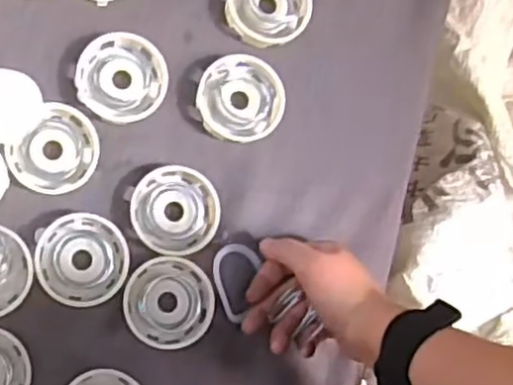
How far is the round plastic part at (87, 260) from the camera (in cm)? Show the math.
Opposite edges: (33, 260), (130, 260)
Real span ≈ 6.7 cm
Span in pixels = 130 − 33 = 97 px
Focal length ≈ 710 px
Distance from the camera = focal length × real span ÷ span in pixels = 710 × 6.7 ÷ 97 = 49.0 cm
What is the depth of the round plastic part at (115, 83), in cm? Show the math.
Opposite edges: (73, 77), (168, 77)
Real span ≈ 6.8 cm
Span in pixels = 168 − 73 = 95 px
Distance from the camera = focal length × real span ÷ span in pixels = 710 × 6.8 ÷ 95 = 50.8 cm
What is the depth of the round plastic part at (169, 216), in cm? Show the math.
Opposite edges: (129, 210), (220, 210)
Real span ≈ 6.5 cm
Span in pixels = 220 − 129 = 91 px
Distance from the camera = focal length × real span ÷ span in pixels = 710 × 6.5 ÷ 91 = 50.7 cm
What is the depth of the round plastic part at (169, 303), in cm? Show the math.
Opposite edges: (169, 256), (169, 350)
Real span ≈ 6.6 cm
Span in pixels = 350 − 256 = 94 px
Distance from the camera = focal length × real span ÷ span in pixels = 710 × 6.6 ÷ 94 = 49.9 cm
